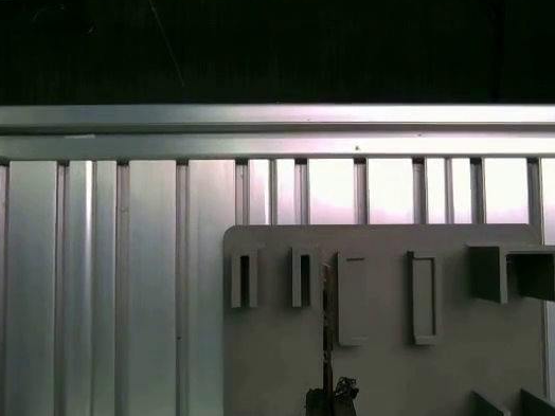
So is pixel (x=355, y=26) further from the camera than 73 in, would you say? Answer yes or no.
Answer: No.
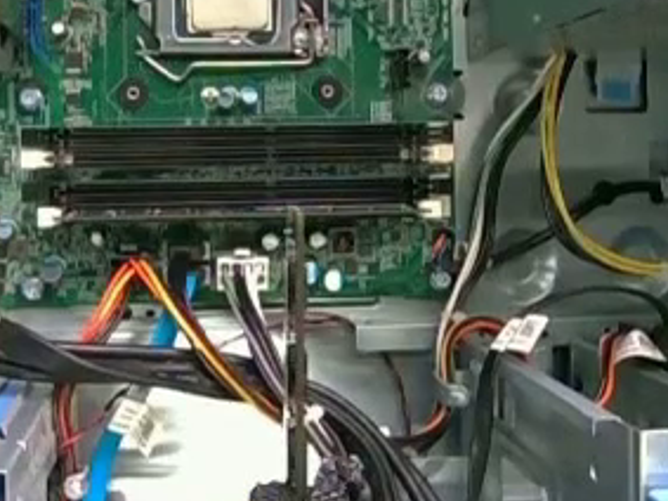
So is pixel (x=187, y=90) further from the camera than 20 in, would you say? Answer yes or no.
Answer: No.
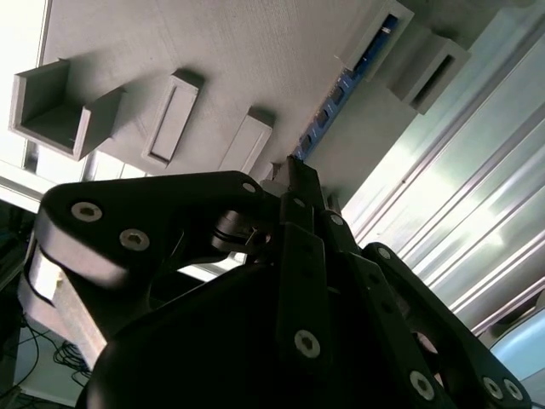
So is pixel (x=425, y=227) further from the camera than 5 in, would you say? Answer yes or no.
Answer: Yes.
